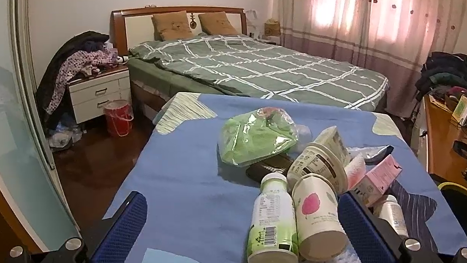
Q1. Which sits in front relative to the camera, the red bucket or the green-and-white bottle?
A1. The green-and-white bottle.

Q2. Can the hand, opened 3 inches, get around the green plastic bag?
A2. No.

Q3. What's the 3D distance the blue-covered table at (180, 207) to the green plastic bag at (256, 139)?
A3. About 6.8 inches.

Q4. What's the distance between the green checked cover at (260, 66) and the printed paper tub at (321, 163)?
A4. About 64.8 inches.

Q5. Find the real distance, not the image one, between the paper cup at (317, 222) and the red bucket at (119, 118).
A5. About 75.1 inches.

